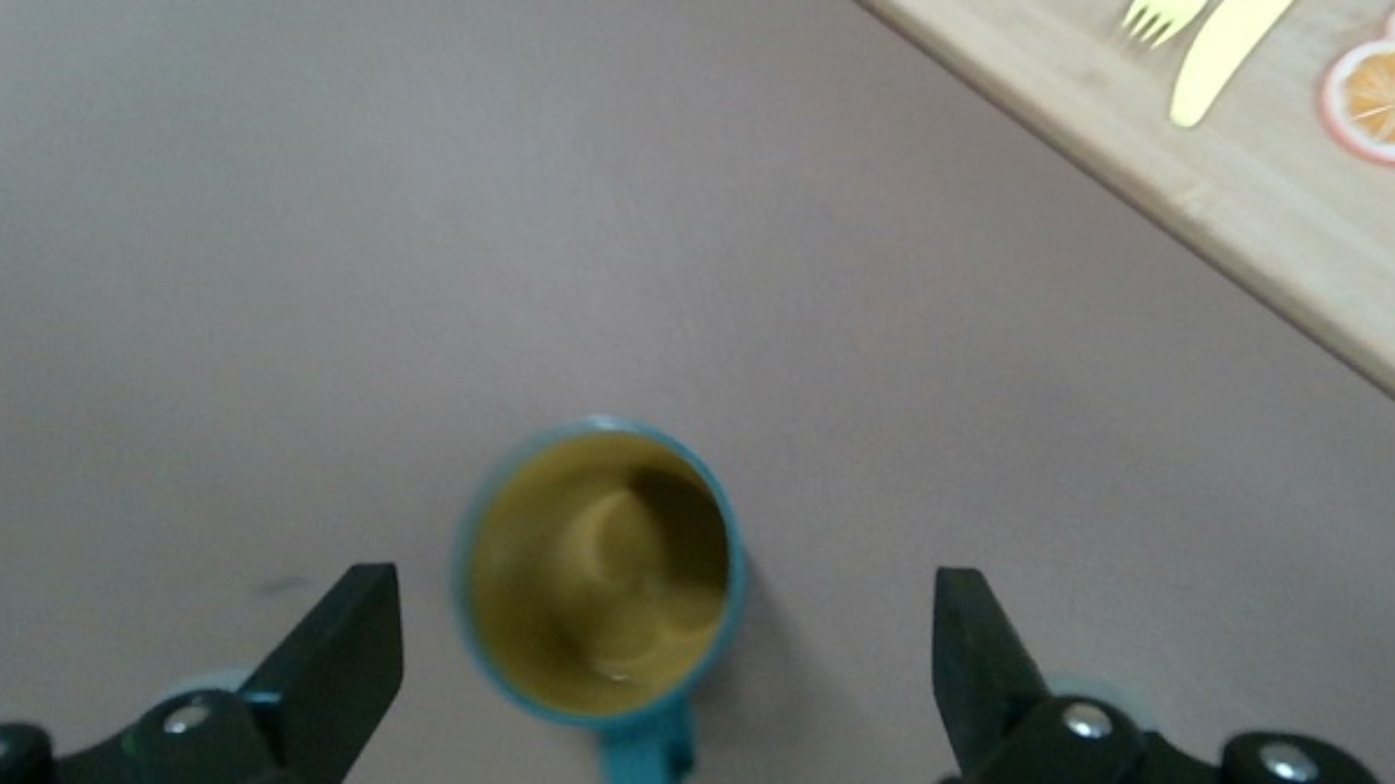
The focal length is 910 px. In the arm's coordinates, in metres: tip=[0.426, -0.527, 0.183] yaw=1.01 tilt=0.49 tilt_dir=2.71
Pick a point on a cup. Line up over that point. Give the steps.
Cup: at (600, 574)
Where the gripper would land: (733, 636)
Offset right in the picture ≈ -0.050 m
Offset up in the picture ≈ 0.024 m
Picture right, in the arm's axes = (cos(yaw), sin(yaw)) = (cos(1.01), sin(1.01)) = (0.532, 0.847)
Picture up, in the arm's axes = (-sin(yaw), cos(yaw)) = (-0.847, 0.532)
Move = offset right × picture right + offset up × picture up = -0.050 × (0.532, 0.847) + 0.024 × (-0.847, 0.532) = (-0.047, -0.030) m
New position = tip + move = (0.426, -0.527) + (-0.047, -0.030) = (0.379, -0.557) m
Distance to move = √((-0.047)² + (-0.030)²) = 0.056 m
Already lined up (within 0.02 m)? 0.056 ≥ 0.02, so no
